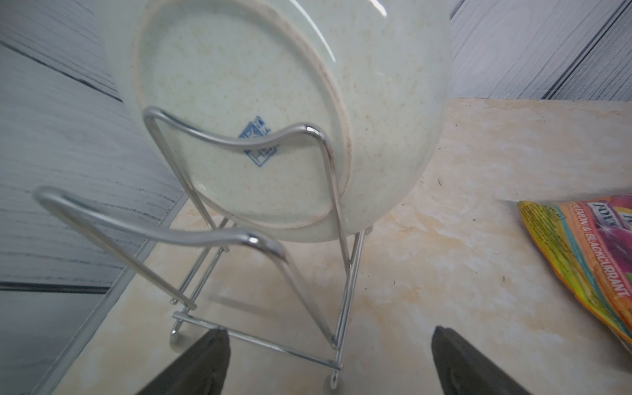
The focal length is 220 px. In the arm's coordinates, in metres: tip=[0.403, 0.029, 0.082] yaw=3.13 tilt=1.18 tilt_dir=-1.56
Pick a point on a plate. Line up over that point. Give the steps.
Plate: pixel (251, 67)
Where the gripper would land: (329, 360)
Offset right in the image ≈ -0.023 m
Offset up in the image ≈ 0.065 m
Image right, in the arm's axes = (cos(yaw), sin(yaw)) = (cos(3.13), sin(3.13)) = (-1.000, 0.012)
Image up, in the arm's axes = (-sin(yaw), cos(yaw)) = (-0.012, -1.000)
Move = offset right × image right + offset up × image up = -0.023 × (-1.000, 0.012) + 0.065 × (-0.012, -1.000) = (0.022, -0.065) m
Goal = tip + move = (0.403, 0.029) + (0.022, -0.065) = (0.425, -0.036) m
Distance to move = √(0.022² + (-0.065)²) = 0.069 m
Lined up already (within 0.02 m)? 0.069 ≥ 0.02, so no
